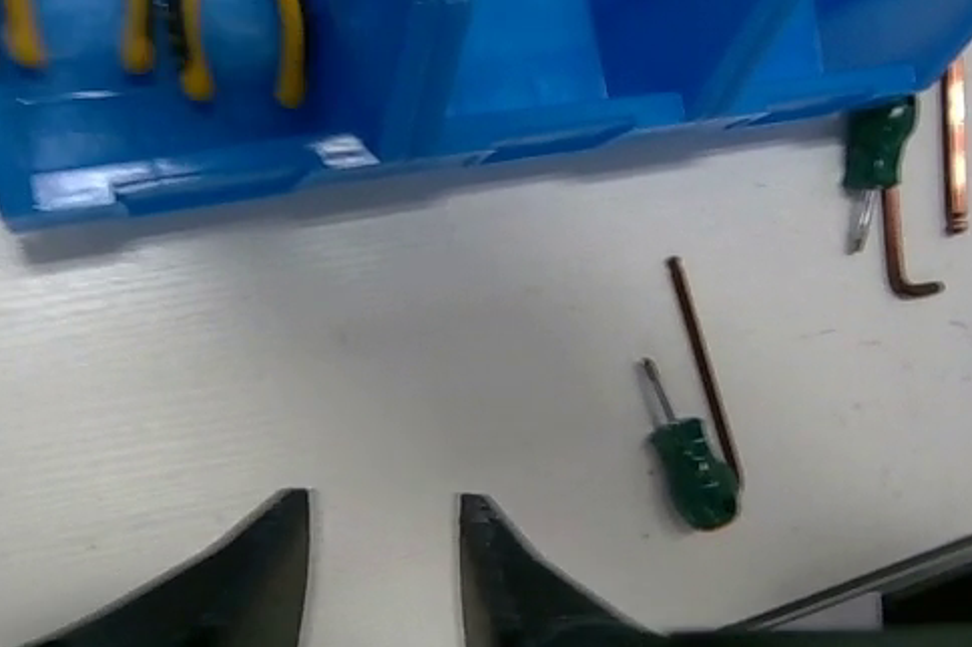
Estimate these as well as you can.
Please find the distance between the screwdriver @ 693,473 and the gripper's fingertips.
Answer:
30 cm.
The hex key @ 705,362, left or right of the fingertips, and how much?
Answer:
17 cm right.
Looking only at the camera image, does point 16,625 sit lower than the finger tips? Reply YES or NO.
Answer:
YES.
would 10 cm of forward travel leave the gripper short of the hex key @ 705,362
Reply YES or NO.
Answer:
YES.
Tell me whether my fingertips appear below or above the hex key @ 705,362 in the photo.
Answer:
Below.
